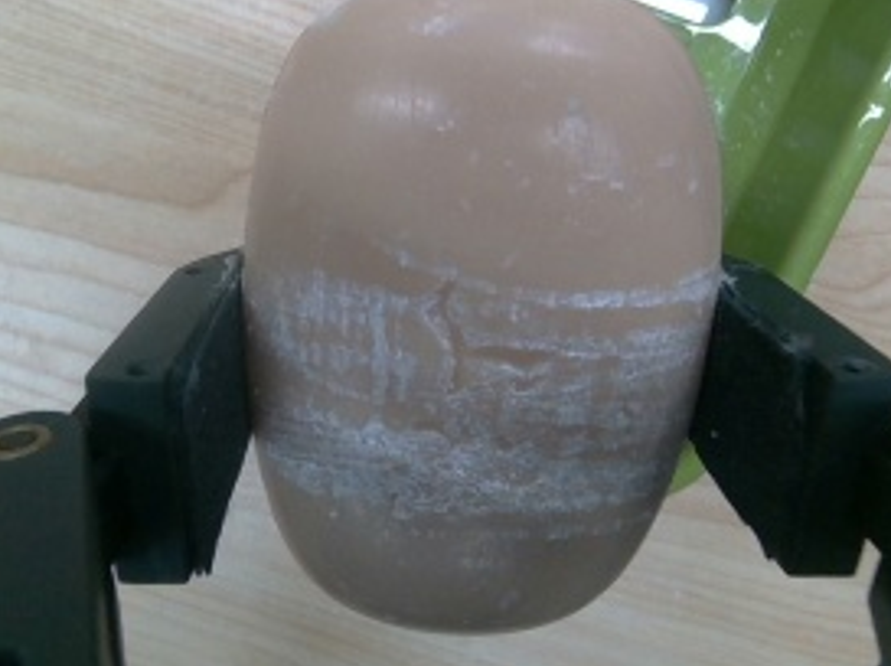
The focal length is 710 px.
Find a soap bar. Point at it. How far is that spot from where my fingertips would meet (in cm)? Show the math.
Where the fingertips would meet: at (479, 318), depth: about 11.2 cm
Soap bar: at (484, 217), depth: about 6.8 cm
Ahead = object depth - fingertip depth = 6.8 - 11.2 = -4.4 cm
Right of the fingertips: about -0.3 cm
Down from the fingertips: about -1.2 cm
Total distance = sqrt(ahead^2 + right^2 + down^2) = sqrt((-4.4)^2 + (-0.3)^2 + (-1.2)^2) = 4.6 cm
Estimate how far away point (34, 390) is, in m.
0.175
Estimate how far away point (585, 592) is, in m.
0.083
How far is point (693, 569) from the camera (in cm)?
18.4
